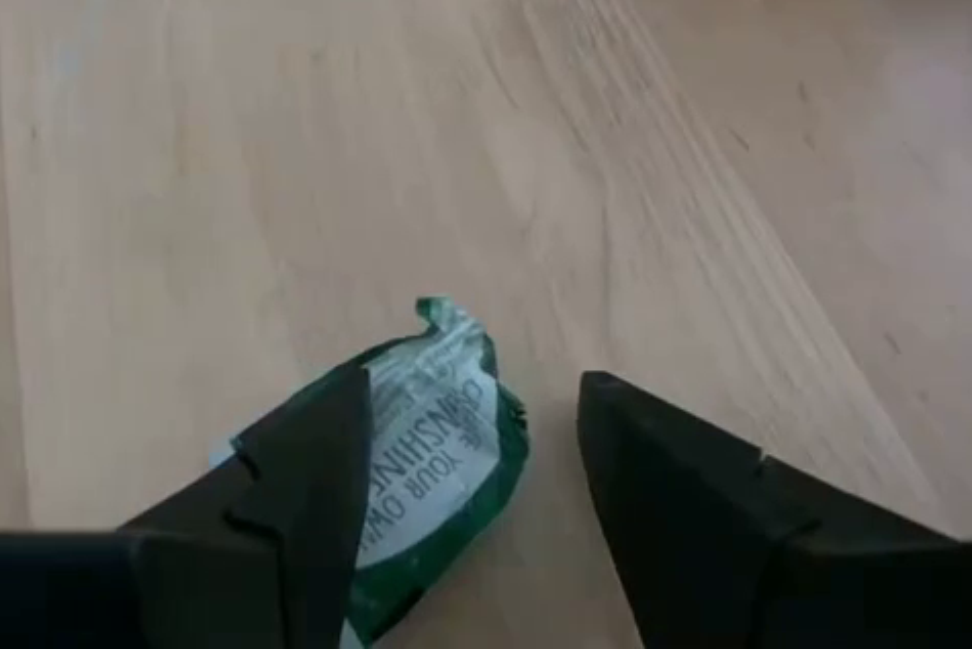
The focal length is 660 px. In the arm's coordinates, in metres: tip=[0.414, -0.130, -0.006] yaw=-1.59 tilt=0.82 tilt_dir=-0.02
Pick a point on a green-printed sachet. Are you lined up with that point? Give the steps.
Green-printed sachet: at (436, 435)
Spot straight below the gripper: (472, 396)
Error right in the picture ≈ -0.006 m
Error up in the picture ≈ -0.009 m
Picture right, in the arm's axes = (cos(yaw), sin(yaw)) = (cos(-1.59), sin(-1.59)) = (-0.019, -1.000)
Picture up, in the arm's axes = (-sin(yaw), cos(yaw)) = (1.000, -0.019)
Move = error right × picture right + error up × picture up = -0.006 × (-0.019, -1.000) + (-0.009) × (1.000, -0.019) = (-0.009, 0.006) m
Goal = tip + move = (0.414, -0.130) + (-0.009, 0.006) = (0.405, -0.124) m
Distance to move = √((-0.009)² + 0.006²) = 0.011 m
Lined up (within 0.02 m)? 0.011 < 0.02, so yes
